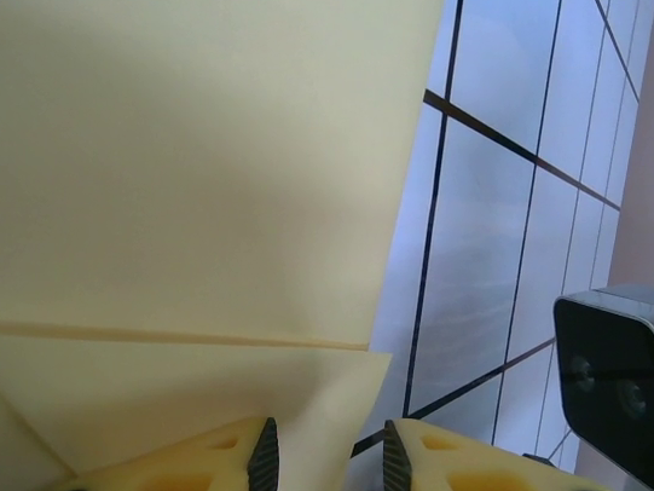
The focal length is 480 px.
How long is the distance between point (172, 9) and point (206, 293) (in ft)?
0.149

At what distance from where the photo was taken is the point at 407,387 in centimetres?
15.2

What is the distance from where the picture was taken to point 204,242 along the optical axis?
0.083 meters

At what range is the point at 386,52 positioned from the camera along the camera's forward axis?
118mm

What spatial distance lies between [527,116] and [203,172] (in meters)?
0.171

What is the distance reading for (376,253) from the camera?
4.99 inches

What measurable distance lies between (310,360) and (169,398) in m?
0.037

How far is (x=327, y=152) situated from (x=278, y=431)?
2.43 inches

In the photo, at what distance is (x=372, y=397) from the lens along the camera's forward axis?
0.133 meters

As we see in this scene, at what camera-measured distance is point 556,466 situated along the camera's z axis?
15.35 inches

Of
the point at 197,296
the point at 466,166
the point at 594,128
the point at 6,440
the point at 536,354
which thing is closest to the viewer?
the point at 6,440

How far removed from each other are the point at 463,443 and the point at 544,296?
8.73 inches

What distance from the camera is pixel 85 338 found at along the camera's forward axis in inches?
2.66

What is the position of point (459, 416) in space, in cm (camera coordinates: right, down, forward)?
(5.5, 7.0, 19.3)

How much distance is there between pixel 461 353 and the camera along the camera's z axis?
7.23 inches

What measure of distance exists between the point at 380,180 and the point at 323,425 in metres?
0.063

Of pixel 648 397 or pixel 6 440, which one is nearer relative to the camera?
pixel 6 440

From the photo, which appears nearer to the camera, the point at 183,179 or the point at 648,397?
the point at 183,179

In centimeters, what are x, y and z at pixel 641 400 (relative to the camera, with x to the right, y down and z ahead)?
(7.1, 3.5, 10.7)

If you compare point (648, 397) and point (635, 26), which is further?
point (635, 26)

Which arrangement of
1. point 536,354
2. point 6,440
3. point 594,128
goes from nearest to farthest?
point 6,440 → point 536,354 → point 594,128

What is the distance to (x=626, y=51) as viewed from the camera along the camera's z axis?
36.9 cm

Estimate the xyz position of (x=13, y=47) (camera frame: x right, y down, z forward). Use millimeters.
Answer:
(-38, -24, 57)
